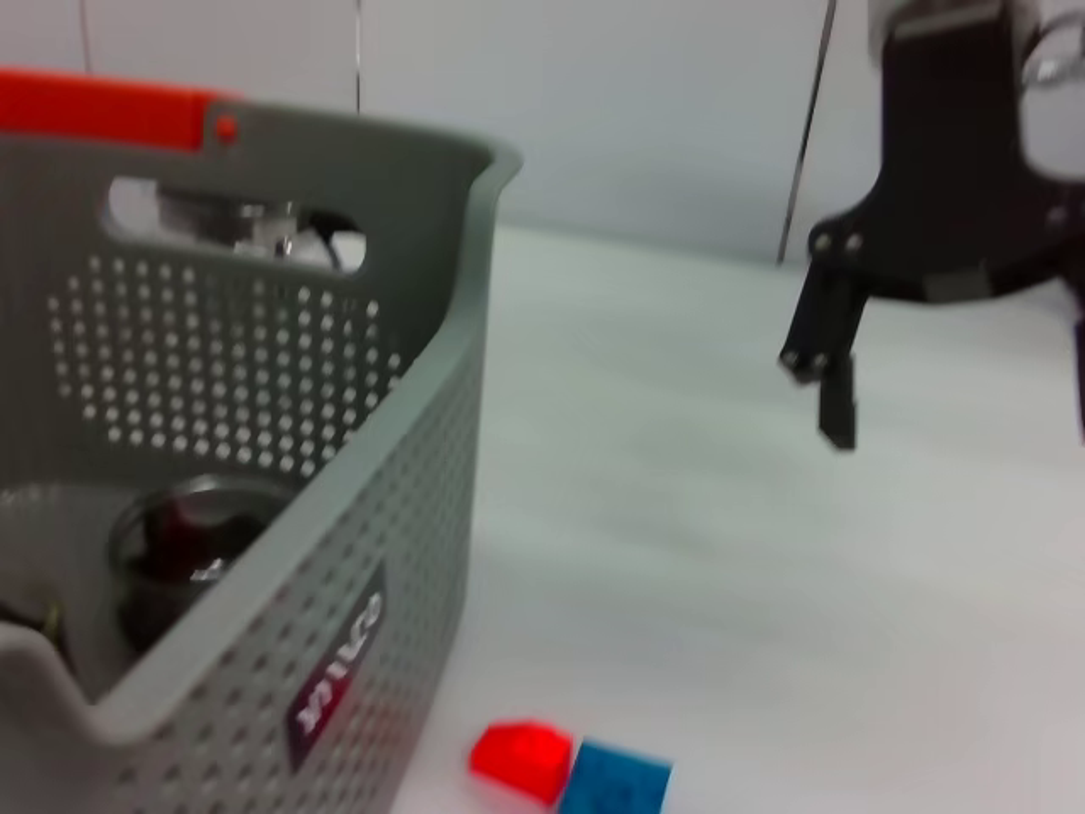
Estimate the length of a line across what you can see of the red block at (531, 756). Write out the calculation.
Actual span ≈ 3.1 cm
Edge pixels: (484, 736), (568, 773)
Apparent span = sqrt((568 - 484)^2 + (773 - 736)^2) = 92 px
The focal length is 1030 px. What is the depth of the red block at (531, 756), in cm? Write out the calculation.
Depth = focal length * actual span / apparent span = 1030 * 3.1 / 92 = 34.7 cm
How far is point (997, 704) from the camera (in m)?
0.407
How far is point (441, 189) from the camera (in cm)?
38.3
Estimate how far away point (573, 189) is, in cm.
91.0
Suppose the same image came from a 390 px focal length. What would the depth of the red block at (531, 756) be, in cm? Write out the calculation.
Depth = focal length * actual span / apparent span = 390 * 3.1 / 92 = 13.1 cm
